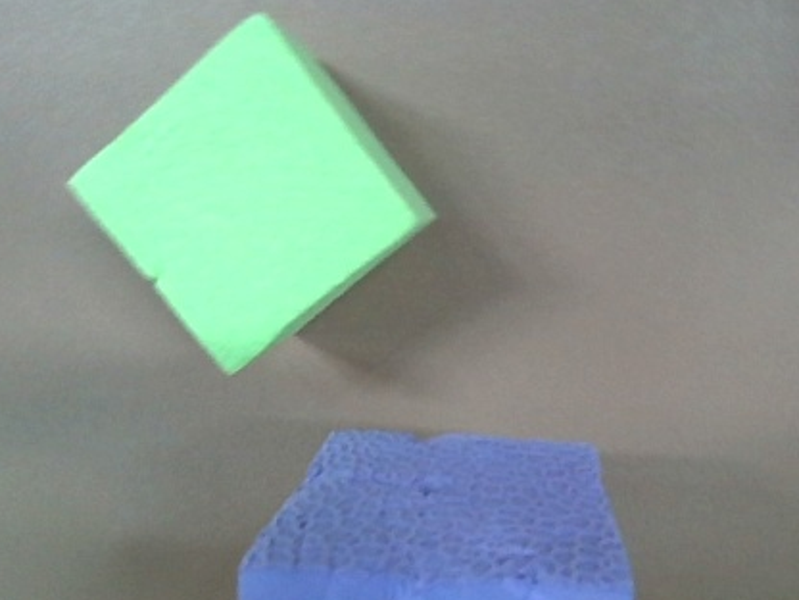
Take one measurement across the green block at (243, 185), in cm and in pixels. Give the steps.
True size ≈ 5.7 cm
Edges: (165, 93), (337, 295)
Apparent size = sqrt((337 - 165)^2 + (295 - 93)^2) = 265 px
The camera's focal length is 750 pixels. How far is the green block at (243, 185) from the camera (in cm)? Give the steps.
Depth = focal length * true size / apparent size = 750 * 5.7 / 265 = 16.1 cm
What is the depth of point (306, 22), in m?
0.217
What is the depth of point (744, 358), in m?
0.237
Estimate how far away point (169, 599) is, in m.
0.252
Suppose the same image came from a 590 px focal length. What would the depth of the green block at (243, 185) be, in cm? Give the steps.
Depth = focal length * true size / apparent size = 590 * 5.7 / 265 = 12.7 cm
